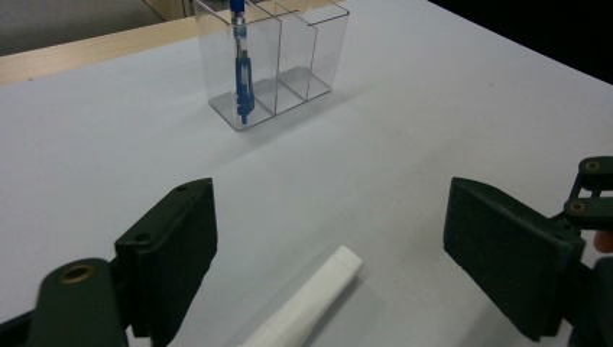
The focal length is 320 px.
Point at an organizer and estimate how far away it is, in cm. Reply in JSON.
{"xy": [292, 36], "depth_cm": 25.7}
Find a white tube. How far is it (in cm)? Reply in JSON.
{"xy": [284, 331], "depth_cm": 16.7}
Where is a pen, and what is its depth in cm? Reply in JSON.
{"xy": [246, 99], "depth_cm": 27.0}
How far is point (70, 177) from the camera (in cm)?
24.0
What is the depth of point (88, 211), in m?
0.223
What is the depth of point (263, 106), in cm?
29.1
